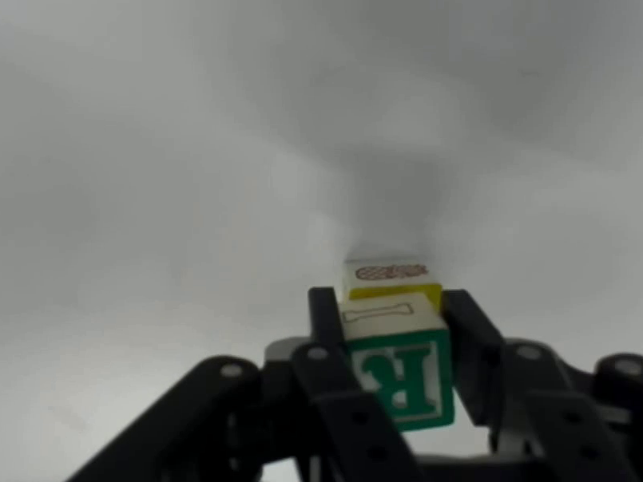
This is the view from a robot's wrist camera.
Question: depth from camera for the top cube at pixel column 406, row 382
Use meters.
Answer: Around 0.155 m.

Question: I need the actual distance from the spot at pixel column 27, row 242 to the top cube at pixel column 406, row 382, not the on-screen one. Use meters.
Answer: My estimate is 0.146 m.

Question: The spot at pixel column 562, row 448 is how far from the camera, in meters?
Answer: That's 0.091 m.

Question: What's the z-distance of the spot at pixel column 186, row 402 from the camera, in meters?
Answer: Roughly 0.108 m from the viewpoint.

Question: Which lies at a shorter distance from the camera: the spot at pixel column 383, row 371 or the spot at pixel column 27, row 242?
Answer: The nearer one is the spot at pixel column 383, row 371.

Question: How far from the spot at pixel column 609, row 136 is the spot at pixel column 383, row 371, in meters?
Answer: Approximately 0.119 m.

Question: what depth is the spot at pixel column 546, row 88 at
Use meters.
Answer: It's roughly 0.202 m from the lens.

